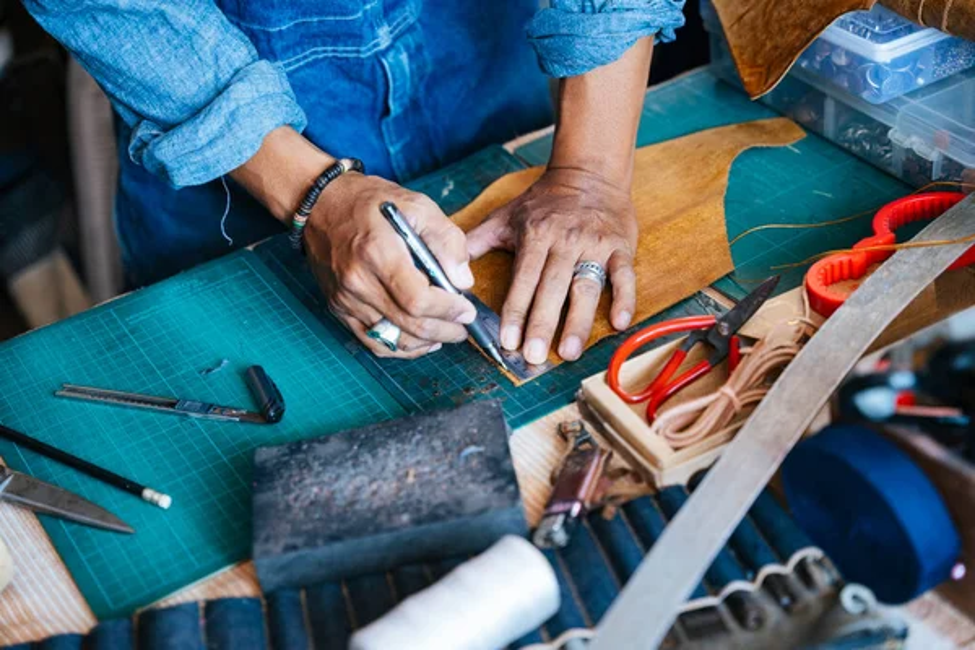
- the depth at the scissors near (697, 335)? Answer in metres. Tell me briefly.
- The depth of the scissors near (697, 335) is 1.046 m.
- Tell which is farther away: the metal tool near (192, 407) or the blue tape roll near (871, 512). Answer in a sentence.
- Looking at the metal tool near (192, 407) and the blue tape roll near (871, 512), the one further back is the metal tool.
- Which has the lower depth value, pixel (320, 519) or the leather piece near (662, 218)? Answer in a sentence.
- Between pixel (320, 519) and the leather piece near (662, 218), the one that comes first in depth is pixel (320, 519).
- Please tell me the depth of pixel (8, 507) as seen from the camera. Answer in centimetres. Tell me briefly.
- Pixel (8, 507) sits 102.2 cm from the camera.
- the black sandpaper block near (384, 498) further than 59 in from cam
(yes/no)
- no
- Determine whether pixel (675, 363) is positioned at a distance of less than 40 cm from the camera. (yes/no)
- no
